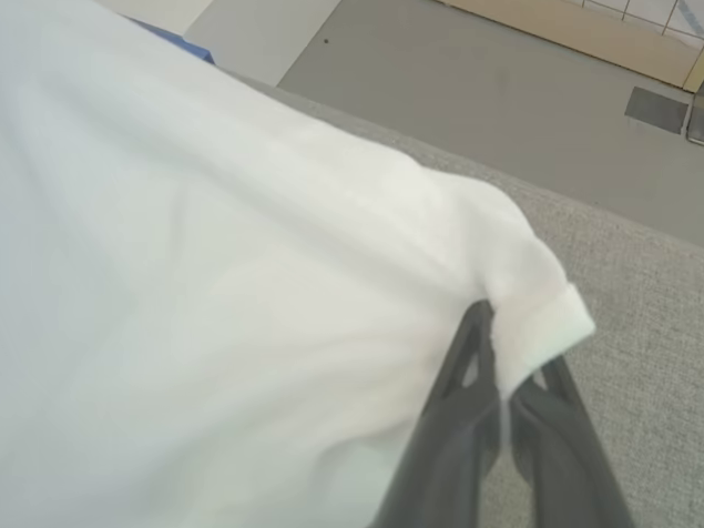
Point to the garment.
x=108, y=314
